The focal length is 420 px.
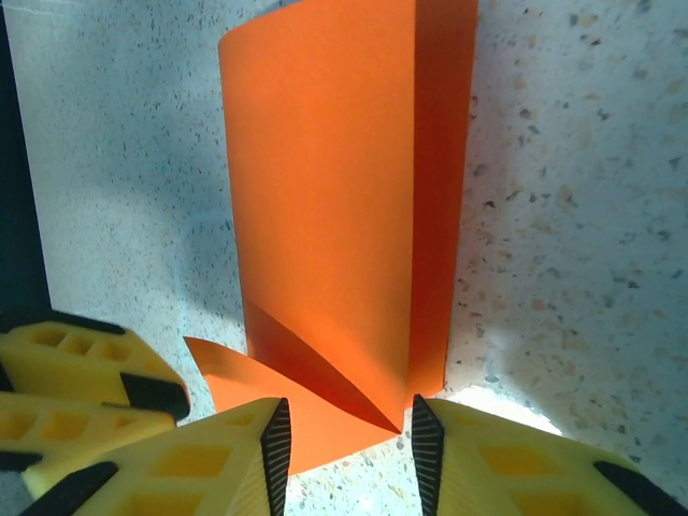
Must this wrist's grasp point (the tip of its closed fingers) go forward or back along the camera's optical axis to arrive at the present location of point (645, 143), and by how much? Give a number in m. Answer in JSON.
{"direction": "back", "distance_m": 0.019}

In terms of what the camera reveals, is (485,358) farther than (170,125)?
No

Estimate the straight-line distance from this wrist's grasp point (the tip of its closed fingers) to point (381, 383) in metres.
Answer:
0.019

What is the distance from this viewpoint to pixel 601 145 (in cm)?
7.9

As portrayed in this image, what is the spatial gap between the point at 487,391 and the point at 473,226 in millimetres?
41

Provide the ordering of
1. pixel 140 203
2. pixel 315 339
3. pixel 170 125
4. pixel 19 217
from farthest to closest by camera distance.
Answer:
pixel 19 217 > pixel 140 203 > pixel 170 125 > pixel 315 339

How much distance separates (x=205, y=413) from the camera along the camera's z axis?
0.779 ft

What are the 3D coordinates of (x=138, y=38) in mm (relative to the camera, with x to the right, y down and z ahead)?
(-115, -124, 230)

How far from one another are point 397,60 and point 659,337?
0.075 metres

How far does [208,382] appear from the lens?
0.162 m

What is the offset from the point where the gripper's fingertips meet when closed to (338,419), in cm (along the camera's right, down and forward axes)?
(-0.4, 1.2, 3.2)

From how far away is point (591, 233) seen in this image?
0.270 ft

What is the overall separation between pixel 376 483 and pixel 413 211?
0.097m

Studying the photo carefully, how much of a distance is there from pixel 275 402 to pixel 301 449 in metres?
0.070

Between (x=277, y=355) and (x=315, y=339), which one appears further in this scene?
(x=277, y=355)

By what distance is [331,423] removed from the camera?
12.8 centimetres

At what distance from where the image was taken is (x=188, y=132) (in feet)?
0.661

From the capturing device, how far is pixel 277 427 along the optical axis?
81 millimetres

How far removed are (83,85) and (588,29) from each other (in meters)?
0.357

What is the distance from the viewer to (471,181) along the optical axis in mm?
99

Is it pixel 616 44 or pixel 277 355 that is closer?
pixel 616 44

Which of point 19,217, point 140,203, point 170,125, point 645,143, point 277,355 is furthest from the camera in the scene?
point 19,217

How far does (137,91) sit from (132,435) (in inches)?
7.85

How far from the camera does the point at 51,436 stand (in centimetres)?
11.5

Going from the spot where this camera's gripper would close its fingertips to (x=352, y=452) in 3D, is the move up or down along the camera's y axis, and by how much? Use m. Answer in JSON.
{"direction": "down", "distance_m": 0.023}

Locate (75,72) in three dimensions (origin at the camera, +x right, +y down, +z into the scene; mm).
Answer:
(-213, -150, 328)

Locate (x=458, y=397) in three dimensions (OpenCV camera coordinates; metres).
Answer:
(0.030, 0.036, 0.111)
